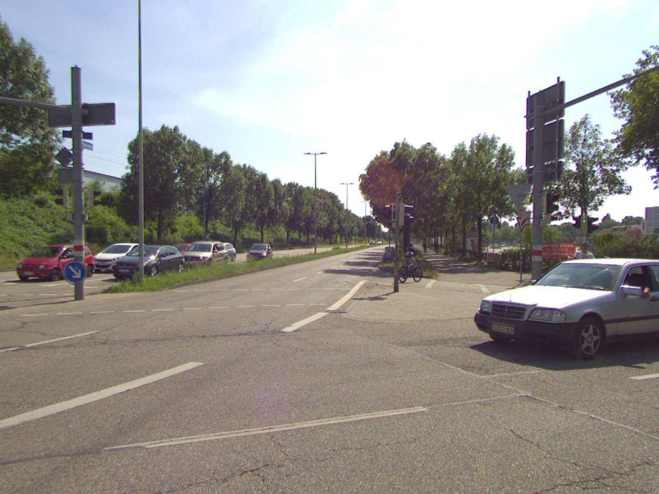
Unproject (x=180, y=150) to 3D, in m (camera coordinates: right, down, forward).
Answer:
(-13.99, -8.73, 46.60)

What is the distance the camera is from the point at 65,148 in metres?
14.0

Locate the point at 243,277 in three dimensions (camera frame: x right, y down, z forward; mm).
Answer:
(-3998, 1339, 23020)

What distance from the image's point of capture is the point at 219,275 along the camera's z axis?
72.0 ft

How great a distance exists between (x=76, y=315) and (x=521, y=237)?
94.3 ft

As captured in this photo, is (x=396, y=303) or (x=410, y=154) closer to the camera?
(x=396, y=303)

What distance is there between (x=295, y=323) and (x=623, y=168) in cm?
2422

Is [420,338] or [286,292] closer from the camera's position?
[420,338]

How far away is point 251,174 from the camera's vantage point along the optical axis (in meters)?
73.6

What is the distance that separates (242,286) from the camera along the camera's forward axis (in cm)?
1855

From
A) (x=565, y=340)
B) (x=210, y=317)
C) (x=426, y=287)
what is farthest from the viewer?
(x=426, y=287)

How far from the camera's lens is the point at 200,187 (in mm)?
59850

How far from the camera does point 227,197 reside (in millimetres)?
61761

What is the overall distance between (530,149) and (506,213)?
23817 millimetres

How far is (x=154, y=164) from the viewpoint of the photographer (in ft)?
147

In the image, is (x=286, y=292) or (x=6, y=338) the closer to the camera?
(x=6, y=338)

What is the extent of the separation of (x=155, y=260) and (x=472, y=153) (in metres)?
26.2

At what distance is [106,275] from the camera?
73.5ft

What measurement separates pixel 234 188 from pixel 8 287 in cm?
4885

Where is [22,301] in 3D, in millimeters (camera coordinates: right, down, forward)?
(-8421, 1427, 13241)

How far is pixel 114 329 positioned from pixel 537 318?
23.5ft

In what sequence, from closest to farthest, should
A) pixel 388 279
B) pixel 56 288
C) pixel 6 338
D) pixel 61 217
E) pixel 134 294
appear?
1. pixel 6 338
2. pixel 134 294
3. pixel 56 288
4. pixel 388 279
5. pixel 61 217

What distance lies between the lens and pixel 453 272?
30.4 m
